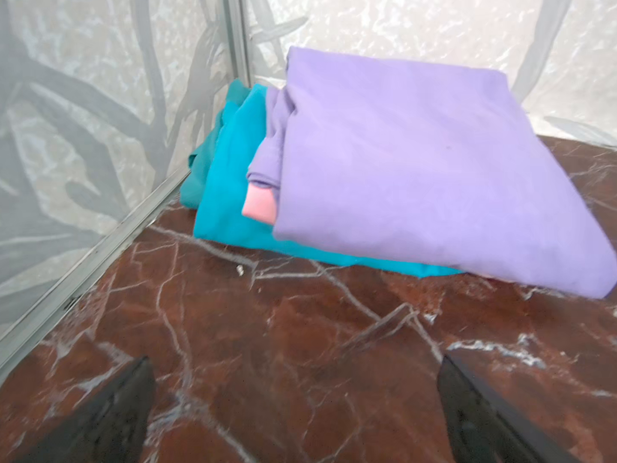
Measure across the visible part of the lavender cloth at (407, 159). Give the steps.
Physical size: about 22.4 cm
Edge pixels: (268, 135), (575, 190)
Size in pixels = sqrt((575 - 268)^2 + (190 - 135)^2) = 312 px
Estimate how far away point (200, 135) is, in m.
0.432
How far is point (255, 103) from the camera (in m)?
0.275
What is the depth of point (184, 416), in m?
0.158
